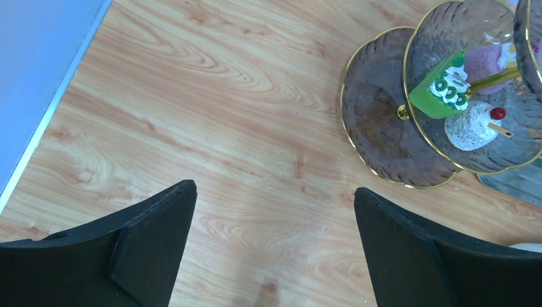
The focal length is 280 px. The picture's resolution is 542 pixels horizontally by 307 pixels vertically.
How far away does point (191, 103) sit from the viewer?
14.84 inches

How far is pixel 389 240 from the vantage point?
10.2cm

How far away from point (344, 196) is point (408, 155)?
11.4cm

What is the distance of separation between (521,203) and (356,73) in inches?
14.44

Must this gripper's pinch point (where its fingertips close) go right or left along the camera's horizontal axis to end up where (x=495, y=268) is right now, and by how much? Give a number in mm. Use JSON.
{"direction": "right", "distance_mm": 43}

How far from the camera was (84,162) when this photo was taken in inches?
13.70

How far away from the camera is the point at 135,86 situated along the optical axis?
36.5 centimetres

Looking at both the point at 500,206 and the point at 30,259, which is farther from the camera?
the point at 500,206

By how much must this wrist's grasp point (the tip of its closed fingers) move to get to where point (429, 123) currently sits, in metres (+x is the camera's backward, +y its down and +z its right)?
(-0.155, -0.055, 0.171)

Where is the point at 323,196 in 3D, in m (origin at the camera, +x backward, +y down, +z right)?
(-0.401, 0.058, 0.069)

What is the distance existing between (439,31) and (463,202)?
28.3cm

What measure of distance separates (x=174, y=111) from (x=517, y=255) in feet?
1.229

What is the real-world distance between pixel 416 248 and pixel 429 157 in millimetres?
379

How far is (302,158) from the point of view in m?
0.399

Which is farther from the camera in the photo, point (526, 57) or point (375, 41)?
point (375, 41)

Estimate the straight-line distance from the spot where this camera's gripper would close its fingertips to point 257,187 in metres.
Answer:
0.238

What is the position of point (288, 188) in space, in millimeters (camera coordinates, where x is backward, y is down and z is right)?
(-393, 45, 18)

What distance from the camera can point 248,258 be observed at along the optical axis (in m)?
0.376

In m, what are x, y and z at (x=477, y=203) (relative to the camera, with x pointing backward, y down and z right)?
(-0.446, 0.076, 0.329)

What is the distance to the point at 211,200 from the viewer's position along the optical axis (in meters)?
0.373

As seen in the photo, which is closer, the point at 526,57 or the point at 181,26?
the point at 526,57

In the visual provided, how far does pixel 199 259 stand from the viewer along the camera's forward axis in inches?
14.34

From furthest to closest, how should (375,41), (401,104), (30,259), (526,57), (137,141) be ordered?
(401,104)
(375,41)
(137,141)
(526,57)
(30,259)

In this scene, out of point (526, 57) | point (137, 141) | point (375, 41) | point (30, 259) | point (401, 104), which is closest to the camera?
point (30, 259)

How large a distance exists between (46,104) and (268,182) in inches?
11.85

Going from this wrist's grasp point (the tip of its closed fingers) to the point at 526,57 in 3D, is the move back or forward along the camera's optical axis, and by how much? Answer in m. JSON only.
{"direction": "forward", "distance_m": 0.038}

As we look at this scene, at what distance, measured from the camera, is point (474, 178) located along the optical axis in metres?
0.452
